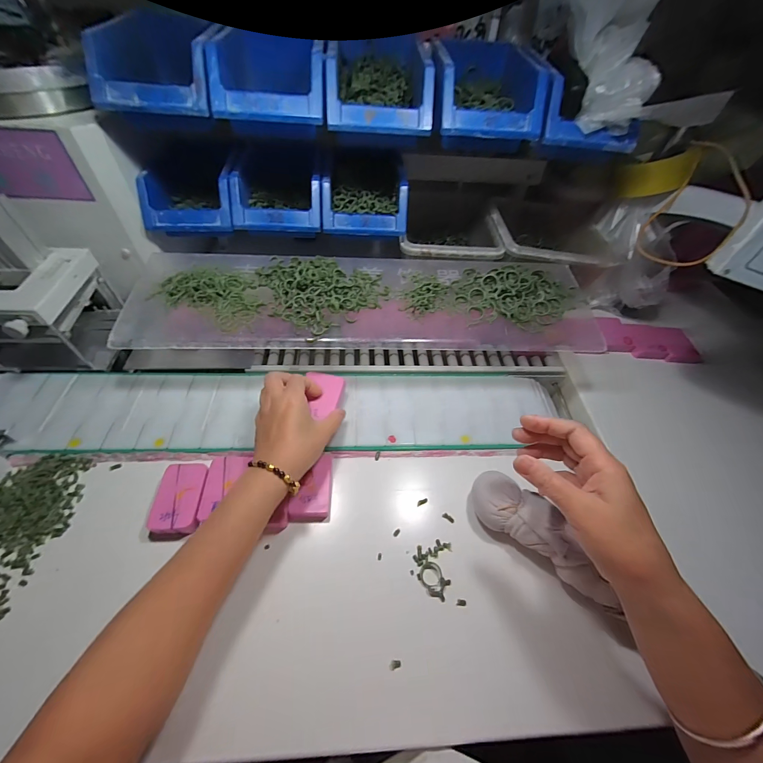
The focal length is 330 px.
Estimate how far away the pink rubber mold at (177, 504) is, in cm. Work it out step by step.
Edge pixels: (185, 462), (170, 535)
True size ≈ 8.2 cm
Size in pixels = √((185 - 170)² + (535 - 462)²) = 75 px
Distance from the camera = focal length · true size / size in pixels = 330 · 8.2 / 75 = 36.1 cm
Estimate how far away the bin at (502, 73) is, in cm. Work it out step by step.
Edge pixels: (436, 96), (547, 96)
True size ≈ 14.8 cm
Size in pixels = 547 - 436 = 111 px
Distance from the camera = focal length · true size / size in pixels = 330 · 14.8 / 111 = 44.0 cm
